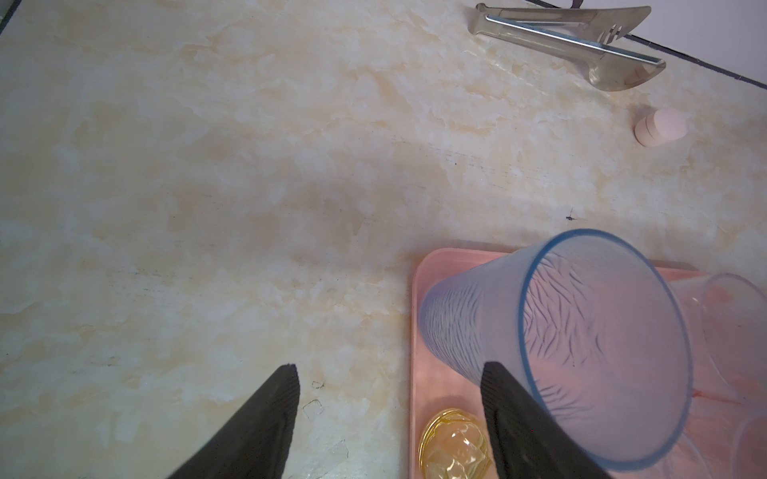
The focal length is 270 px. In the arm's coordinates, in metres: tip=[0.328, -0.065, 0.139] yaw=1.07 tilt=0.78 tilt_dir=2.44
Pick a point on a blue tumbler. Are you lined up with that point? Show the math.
Blue tumbler: at (581, 331)
Going straight down, the gripper lands at: (352, 344)
Error right in the image: about 0.124 m
Error up in the image: about 0.012 m
Image right, in the arm's axes = (cos(yaw), sin(yaw)) = (cos(1.07), sin(1.07)) = (0.480, 0.877)
Image up, in the arm's axes = (-sin(yaw), cos(yaw)) = (-0.877, 0.480)
Move = error right * image right + error up * image up = 0.124 * (0.480, 0.877) + 0.012 * (-0.877, 0.480) = (0.049, 0.115) m
Target = tip + move = (0.328, -0.065) + (0.049, 0.115) = (0.377, 0.050) m
Length of the move = sqrt(0.049^2 + 0.115^2) = 0.125 m
Lined up (within 0.02 m)? 0.125 >= 0.02, so no
